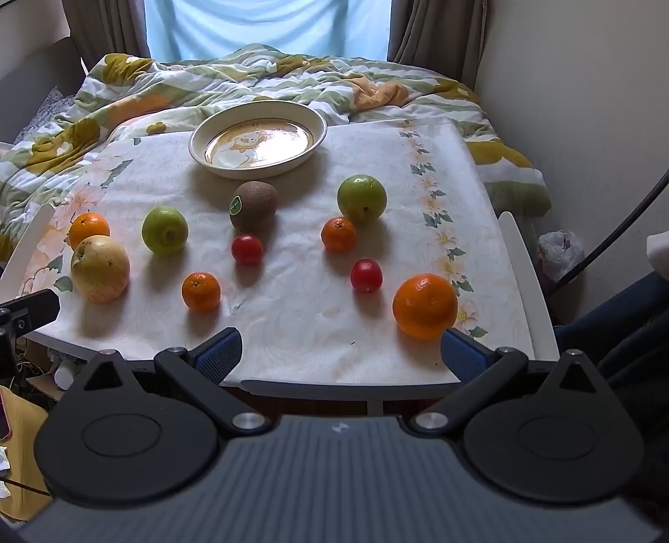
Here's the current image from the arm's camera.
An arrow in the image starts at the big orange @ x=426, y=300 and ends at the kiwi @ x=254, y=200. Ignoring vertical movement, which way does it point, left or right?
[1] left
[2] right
[1]
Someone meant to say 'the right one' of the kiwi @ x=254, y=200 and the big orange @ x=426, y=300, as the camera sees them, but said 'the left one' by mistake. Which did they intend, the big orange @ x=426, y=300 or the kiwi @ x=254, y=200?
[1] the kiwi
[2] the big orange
[2]
